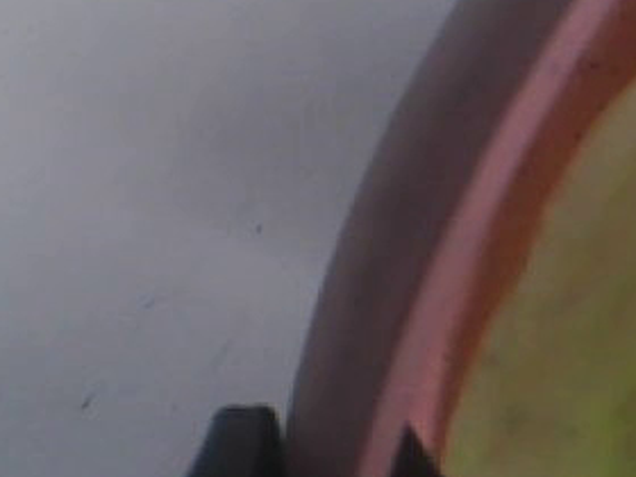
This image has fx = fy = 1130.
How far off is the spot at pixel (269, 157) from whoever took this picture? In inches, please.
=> Its depth is about 11.4 inches.
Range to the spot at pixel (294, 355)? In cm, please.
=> Looks like 31.6 centimetres.
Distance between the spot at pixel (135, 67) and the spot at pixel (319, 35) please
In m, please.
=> About 0.051 metres apart.
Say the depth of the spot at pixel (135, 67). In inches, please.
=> Roughly 10.3 inches from the viewpoint.
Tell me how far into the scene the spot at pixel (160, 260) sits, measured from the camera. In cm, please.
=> It's about 28.2 centimetres away.
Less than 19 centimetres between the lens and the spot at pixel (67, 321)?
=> No.
